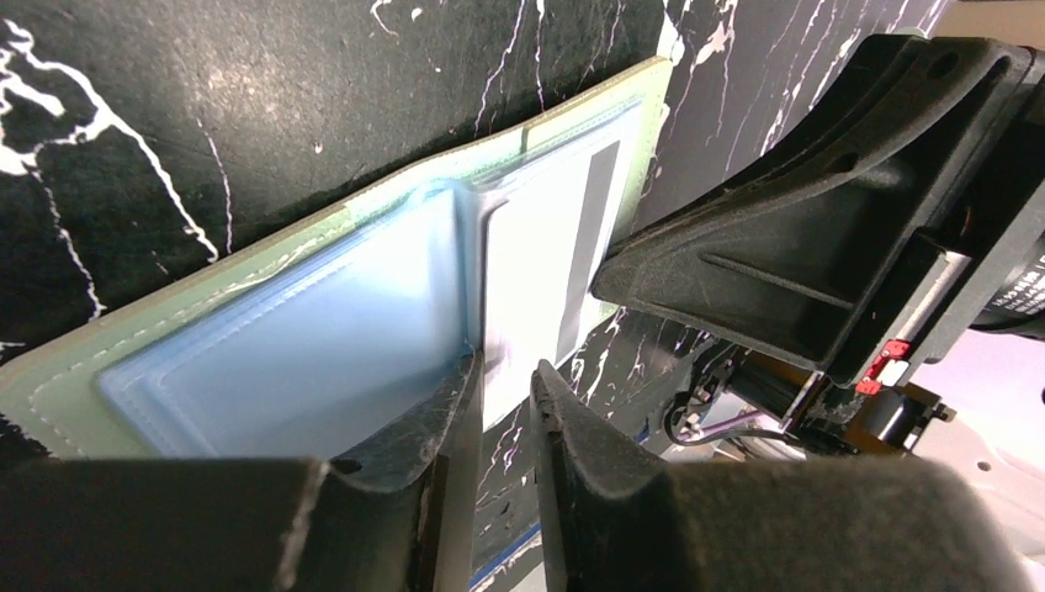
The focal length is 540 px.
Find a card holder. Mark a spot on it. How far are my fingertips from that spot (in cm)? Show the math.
Where the fingertips would meet: at (504, 365), depth ≈ 14.9 cm
Card holder: at (292, 373), depth ≈ 10.9 cm
Forward = object depth - fingertip depth = 10.9 - 14.9 = -4.0 cm
Right of the fingertips ≈ -4.3 cm
Down from the fingertips ≈ -0.3 cm
Distance = √(forward² + right² + down²) = √((-4.0)² + (-4.3)² + (-0.3)²) = 5.9 cm
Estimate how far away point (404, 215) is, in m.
0.108
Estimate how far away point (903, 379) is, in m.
0.164
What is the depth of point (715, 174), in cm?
23.7
